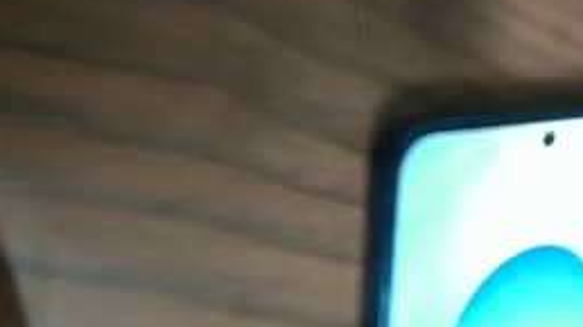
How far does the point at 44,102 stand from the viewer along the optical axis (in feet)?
0.331

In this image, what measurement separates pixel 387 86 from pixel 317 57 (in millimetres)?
15

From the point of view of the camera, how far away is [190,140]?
0.112m

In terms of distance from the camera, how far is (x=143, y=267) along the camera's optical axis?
4.45 inches

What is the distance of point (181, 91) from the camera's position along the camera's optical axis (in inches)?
4.32

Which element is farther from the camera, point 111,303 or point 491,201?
point 491,201

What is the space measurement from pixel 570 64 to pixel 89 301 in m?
0.104

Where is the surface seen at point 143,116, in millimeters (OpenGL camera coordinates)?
(-21, 7, -108)

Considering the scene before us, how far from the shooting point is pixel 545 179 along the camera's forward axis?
140 millimetres

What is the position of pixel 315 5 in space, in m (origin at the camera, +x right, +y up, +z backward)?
(0.004, 0.025, -0.117)

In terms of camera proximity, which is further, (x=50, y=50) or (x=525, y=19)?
(x=525, y=19)

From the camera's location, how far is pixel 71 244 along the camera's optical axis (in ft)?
0.351

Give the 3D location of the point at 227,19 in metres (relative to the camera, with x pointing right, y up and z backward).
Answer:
(-0.009, 0.022, -0.110)

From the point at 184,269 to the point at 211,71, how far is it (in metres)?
0.031

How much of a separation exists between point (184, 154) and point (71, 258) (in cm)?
2.2

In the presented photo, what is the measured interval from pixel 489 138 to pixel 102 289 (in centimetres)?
7.1

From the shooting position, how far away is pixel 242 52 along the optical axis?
113mm

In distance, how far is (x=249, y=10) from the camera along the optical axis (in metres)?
0.112

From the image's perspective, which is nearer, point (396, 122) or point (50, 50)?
point (50, 50)

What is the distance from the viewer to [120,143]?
10.7 centimetres

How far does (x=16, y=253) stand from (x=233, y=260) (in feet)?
0.108
